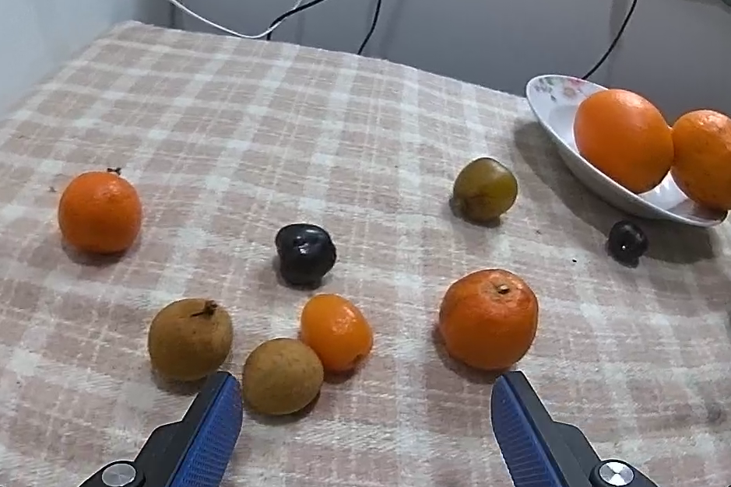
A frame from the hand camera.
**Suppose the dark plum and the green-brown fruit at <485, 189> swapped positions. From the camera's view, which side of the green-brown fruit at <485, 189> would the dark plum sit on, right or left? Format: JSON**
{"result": "right"}

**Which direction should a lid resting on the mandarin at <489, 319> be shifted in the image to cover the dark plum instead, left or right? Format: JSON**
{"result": "left"}

